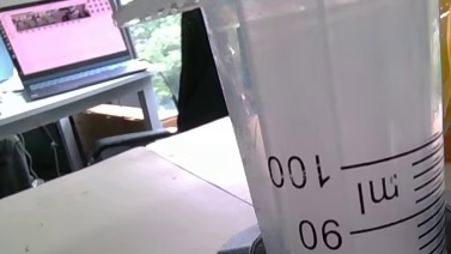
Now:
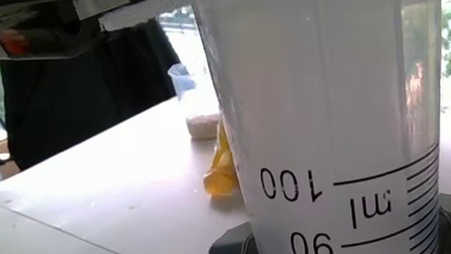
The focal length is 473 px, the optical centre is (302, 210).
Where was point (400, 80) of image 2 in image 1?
moved
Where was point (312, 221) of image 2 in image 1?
moved
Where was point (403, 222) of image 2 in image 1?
moved
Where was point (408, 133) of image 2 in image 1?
moved
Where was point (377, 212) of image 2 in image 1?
moved
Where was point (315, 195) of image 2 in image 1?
moved
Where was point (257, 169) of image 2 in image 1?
moved
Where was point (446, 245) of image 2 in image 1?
on the gripper
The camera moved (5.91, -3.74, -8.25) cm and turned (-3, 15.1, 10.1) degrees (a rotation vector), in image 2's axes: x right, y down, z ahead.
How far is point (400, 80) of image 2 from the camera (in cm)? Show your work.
Match in image 1: it moved, so can't triangulate
Depth by eye ~ 6.4 cm
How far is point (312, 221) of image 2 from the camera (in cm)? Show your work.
Match in image 1: it moved, so can't triangulate
Depth by eye ~ 7.0 cm
